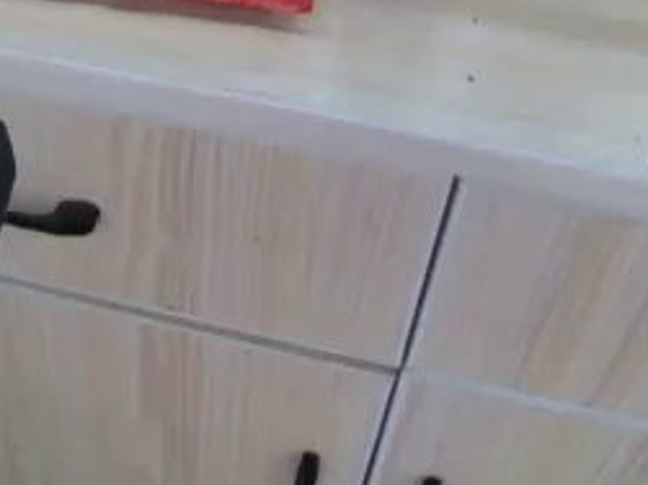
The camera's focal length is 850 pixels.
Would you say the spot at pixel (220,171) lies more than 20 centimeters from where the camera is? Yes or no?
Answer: yes
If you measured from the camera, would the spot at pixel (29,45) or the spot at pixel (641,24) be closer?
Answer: the spot at pixel (29,45)
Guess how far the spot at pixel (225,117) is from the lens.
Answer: around 35.6 centimeters
